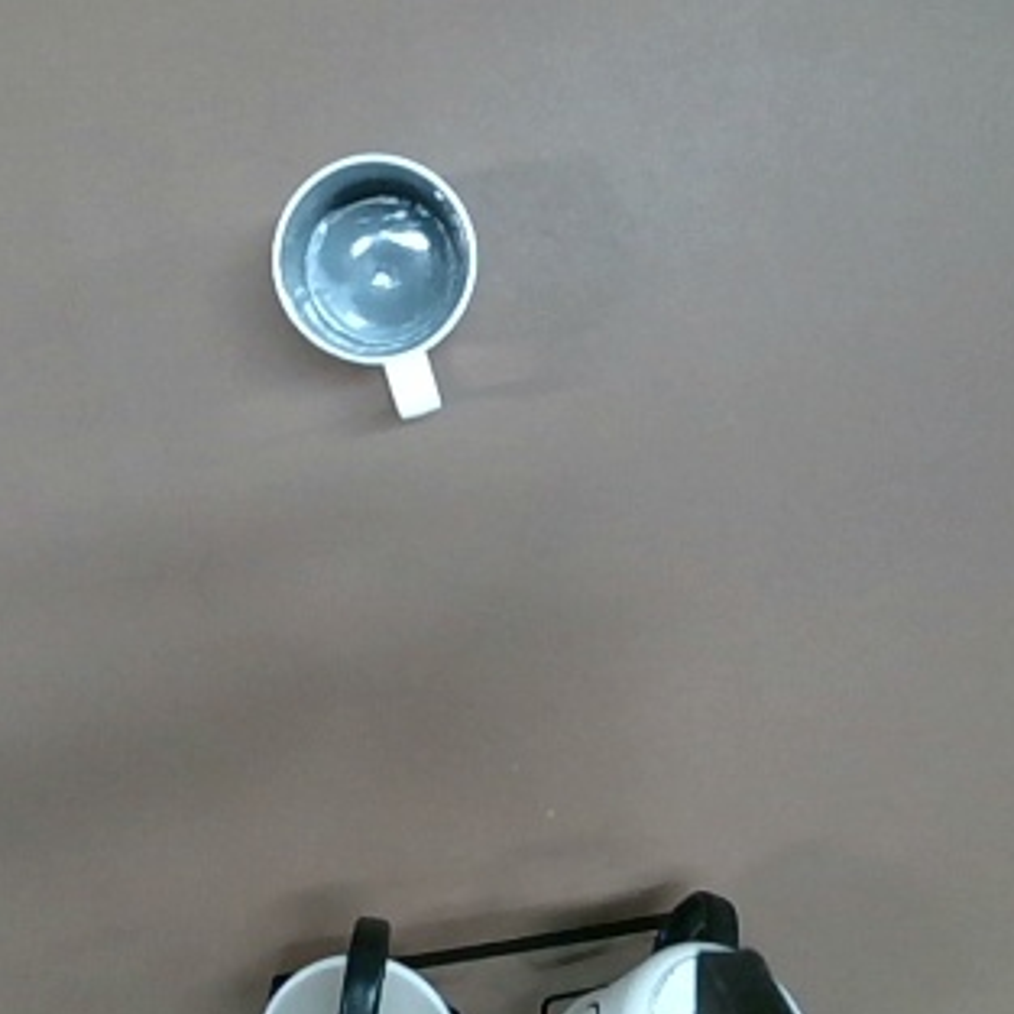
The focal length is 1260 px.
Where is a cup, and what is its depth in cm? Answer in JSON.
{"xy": [377, 238], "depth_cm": 56.4}
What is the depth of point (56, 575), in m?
0.62
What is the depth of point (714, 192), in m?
0.59
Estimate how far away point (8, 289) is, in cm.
60.0
